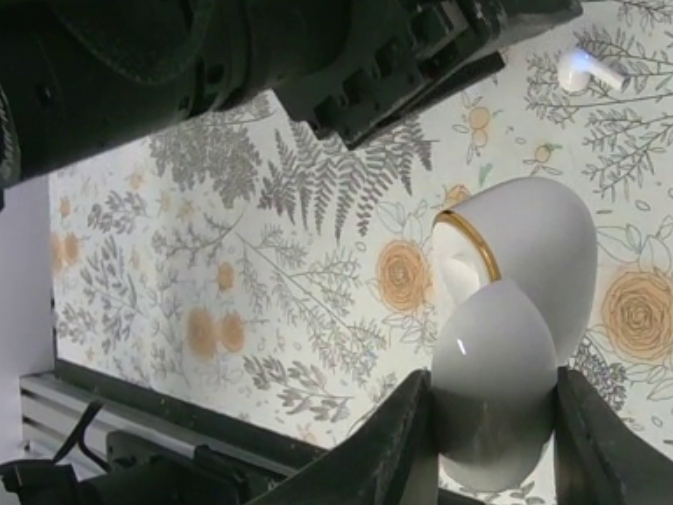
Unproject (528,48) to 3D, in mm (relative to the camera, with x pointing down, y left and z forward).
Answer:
(-96, -90, 350)

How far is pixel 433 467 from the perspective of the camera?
0.417 ft

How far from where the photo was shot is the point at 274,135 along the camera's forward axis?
1.653 feet

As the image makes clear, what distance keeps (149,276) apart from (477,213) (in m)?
0.53

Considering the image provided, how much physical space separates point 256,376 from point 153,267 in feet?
0.49

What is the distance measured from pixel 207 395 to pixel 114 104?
41.4 cm

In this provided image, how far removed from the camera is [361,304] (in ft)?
1.47

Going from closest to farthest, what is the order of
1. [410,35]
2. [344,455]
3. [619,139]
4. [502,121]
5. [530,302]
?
[344,455]
[530,302]
[410,35]
[619,139]
[502,121]

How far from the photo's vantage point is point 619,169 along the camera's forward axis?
31.5 centimetres

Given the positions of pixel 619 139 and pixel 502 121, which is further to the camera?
pixel 502 121

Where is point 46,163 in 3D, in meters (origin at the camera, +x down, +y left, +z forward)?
(-0.020, 0.066, 0.198)

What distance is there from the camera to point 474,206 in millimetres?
141

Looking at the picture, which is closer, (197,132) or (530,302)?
(530,302)

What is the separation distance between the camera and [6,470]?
0.53 meters

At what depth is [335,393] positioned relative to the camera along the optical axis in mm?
471

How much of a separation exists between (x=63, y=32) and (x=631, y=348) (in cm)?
24.3

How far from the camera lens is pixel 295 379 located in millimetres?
502

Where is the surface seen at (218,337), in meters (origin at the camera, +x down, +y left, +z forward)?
(0.061, 0.081, 0.569)

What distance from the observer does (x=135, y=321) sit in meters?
0.66

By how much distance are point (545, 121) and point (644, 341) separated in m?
0.11

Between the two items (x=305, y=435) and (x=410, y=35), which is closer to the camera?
(x=410, y=35)

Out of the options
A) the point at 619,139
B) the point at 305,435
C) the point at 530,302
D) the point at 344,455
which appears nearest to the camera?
the point at 344,455

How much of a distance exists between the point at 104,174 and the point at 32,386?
10.73 inches
